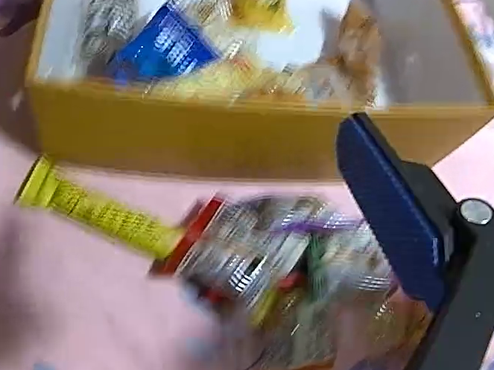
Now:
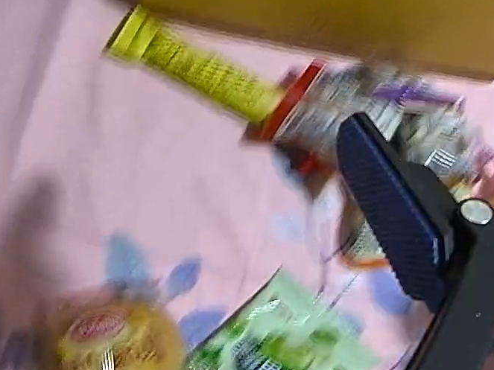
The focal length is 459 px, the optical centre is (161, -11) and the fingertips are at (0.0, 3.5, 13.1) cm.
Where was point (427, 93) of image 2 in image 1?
[327, 223]
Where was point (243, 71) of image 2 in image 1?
[142, 215]
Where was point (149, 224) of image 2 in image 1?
[67, 352]
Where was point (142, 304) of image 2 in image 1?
out of view
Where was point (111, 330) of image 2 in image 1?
out of view
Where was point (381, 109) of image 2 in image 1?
[281, 240]
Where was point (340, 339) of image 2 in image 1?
out of view
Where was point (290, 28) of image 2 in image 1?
[191, 166]
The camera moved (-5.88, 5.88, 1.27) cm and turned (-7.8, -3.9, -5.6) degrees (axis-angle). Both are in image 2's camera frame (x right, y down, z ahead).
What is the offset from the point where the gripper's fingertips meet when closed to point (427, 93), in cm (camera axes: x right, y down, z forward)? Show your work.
Same point in image 1: (327, 223)
Lens distortion: too large to triangulate
Depth by eye ≈ 25.2 cm
Right of the camera ≈ 17.0 cm
Down from the camera ≈ 6.6 cm
Offset = (right, down, depth) - fingertips = (17.0, 6.6, 25.2) - (0.0, 3.5, 13.1) = (17.0, 3.1, 12.1) cm
Between the fingers? no
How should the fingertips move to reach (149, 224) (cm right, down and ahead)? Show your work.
Same point in image 1: (67, 352)
Lens distortion: too large to triangulate
Depth by eye ≈ 24.3 cm
Right of the camera ≈ -0.7 cm
Down from the camera ≈ 13.8 cm
Offset = (right, down, depth) - fingertips = (-0.7, 13.8, 24.3) - (0.0, 3.5, 13.1) = (-0.7, 10.3, 11.2) cm
Between the fingers? no
